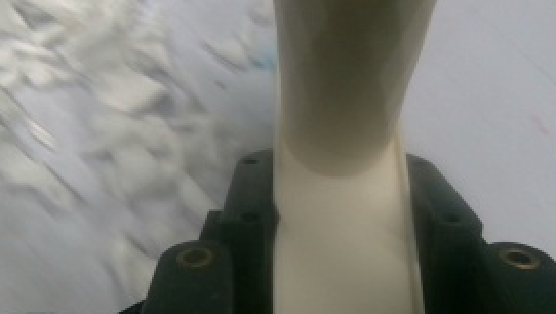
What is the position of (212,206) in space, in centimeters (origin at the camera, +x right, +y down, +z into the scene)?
(-2.3, 1.8, 16.0)

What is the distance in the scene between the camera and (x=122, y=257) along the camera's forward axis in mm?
146

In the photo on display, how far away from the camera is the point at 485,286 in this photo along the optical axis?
0.067 m

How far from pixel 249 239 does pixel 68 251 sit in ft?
0.295

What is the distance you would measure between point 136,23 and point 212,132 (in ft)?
0.183

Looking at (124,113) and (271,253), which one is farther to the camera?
(124,113)

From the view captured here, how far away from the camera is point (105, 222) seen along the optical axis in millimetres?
149

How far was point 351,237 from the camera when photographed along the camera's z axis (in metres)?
0.084

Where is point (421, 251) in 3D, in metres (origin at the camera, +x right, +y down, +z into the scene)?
(0.027, 0.018, 0.082)

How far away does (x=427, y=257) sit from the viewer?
7.9 cm

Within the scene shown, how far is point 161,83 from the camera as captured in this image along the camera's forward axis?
176 mm

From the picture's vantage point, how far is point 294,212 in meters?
0.089

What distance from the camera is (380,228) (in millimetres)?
85

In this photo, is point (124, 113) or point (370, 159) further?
point (124, 113)

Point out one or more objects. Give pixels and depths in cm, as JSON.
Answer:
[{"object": "small brush", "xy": [353, 134], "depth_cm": 9.0}]

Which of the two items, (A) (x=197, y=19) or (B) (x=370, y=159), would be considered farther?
(A) (x=197, y=19)

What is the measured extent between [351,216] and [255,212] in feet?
0.063
